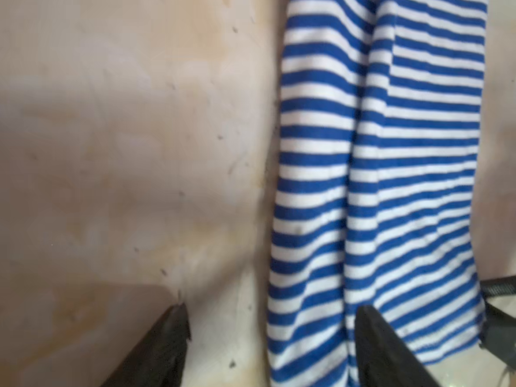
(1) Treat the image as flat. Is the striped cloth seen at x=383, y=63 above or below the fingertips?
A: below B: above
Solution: B: above
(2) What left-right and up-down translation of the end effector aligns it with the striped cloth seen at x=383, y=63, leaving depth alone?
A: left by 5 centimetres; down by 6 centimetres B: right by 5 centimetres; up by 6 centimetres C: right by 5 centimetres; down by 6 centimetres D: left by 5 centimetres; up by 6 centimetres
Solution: B: right by 5 centimetres; up by 6 centimetres
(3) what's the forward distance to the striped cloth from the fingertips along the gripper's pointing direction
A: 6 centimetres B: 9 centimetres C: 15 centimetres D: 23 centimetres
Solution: A: 6 centimetres
